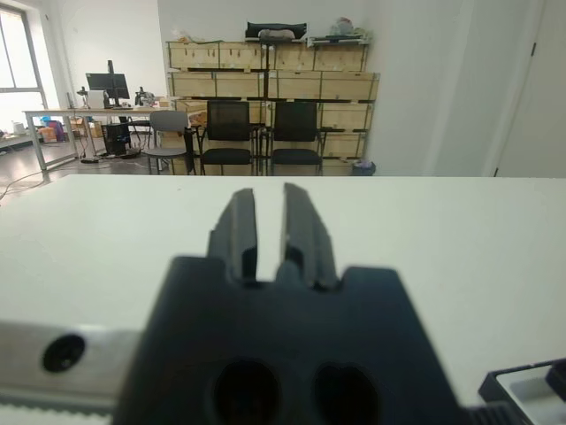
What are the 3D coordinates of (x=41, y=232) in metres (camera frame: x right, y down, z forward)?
(-0.330, 0.027, 0.377)

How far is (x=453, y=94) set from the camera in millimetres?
2391

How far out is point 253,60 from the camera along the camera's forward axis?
2.836m

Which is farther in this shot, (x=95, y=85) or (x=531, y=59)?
(x=95, y=85)

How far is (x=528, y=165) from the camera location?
2.208 meters

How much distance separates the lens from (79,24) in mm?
3422

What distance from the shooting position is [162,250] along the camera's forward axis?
340 mm

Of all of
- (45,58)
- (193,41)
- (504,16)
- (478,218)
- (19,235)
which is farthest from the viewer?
(45,58)

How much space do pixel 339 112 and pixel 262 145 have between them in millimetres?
903

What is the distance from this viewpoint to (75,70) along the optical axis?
142.76 inches

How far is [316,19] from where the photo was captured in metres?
2.781

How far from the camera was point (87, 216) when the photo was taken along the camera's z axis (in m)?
0.426

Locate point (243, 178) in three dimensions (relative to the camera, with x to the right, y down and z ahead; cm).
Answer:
(-5.8, -8.7, 63.8)

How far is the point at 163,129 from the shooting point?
230.7 cm

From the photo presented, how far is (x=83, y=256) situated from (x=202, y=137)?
7.891ft

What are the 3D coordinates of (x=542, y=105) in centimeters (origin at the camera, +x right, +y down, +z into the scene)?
(231.5, -90.8, 210.6)

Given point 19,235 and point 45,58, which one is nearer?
point 19,235

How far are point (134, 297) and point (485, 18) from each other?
330.7cm

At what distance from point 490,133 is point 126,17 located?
4442 millimetres

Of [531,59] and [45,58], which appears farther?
[45,58]

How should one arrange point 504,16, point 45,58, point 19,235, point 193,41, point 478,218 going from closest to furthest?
point 19,235 < point 478,218 < point 504,16 < point 193,41 < point 45,58

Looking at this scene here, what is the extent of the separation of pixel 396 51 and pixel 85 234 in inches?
118.29

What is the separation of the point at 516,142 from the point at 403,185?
105.31 inches
